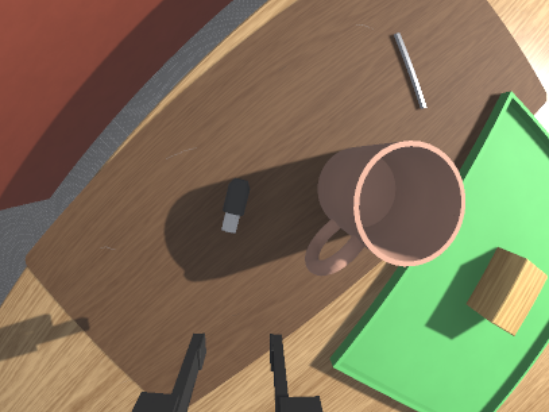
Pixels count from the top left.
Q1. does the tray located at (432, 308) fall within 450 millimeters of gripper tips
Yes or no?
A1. Yes

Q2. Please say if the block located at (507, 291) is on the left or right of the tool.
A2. right

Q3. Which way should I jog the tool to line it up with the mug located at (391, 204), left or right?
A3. right

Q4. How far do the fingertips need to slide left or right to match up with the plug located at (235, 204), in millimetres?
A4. left by 9

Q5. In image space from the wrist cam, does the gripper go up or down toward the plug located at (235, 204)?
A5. up

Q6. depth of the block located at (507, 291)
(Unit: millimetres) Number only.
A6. 265

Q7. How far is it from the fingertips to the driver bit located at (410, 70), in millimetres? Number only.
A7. 258

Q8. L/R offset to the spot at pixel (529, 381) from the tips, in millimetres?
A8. right by 352

